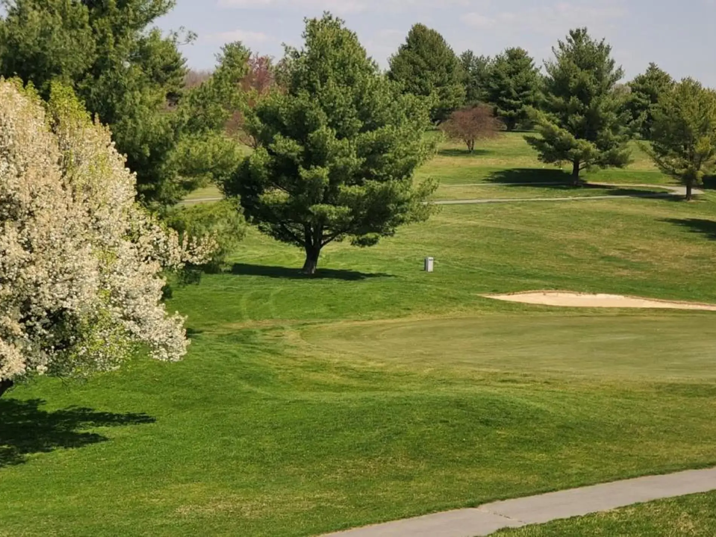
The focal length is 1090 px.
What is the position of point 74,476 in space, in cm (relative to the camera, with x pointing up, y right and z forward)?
(-445, -605, 2370)

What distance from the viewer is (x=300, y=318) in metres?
47.2

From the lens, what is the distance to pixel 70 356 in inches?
954

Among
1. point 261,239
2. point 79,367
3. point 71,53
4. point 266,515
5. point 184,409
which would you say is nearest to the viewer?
point 266,515

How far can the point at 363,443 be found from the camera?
2436 cm

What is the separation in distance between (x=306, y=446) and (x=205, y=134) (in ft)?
64.0

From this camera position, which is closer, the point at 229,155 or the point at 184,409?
the point at 184,409

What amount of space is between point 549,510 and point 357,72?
4146cm

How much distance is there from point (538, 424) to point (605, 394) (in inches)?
166

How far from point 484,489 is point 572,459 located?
10.5 ft

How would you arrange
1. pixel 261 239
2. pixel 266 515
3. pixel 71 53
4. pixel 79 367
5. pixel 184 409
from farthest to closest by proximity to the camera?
pixel 261 239 → pixel 71 53 → pixel 184 409 → pixel 79 367 → pixel 266 515

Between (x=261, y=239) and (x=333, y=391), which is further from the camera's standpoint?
(x=261, y=239)

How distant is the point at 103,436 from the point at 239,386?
514cm

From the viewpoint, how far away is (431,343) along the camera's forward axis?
37977mm

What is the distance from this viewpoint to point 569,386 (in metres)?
29.7

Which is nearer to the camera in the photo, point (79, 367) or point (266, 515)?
point (266, 515)

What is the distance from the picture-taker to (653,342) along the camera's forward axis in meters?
37.4

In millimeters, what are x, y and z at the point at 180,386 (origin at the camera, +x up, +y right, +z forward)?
(-3406, -5109, 31726)

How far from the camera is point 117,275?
2430cm

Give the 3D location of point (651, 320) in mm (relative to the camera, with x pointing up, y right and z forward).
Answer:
(-2211, 12459, 45633)

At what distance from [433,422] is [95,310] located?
26.2 ft

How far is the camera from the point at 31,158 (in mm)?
24013

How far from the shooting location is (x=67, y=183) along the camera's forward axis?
2497cm
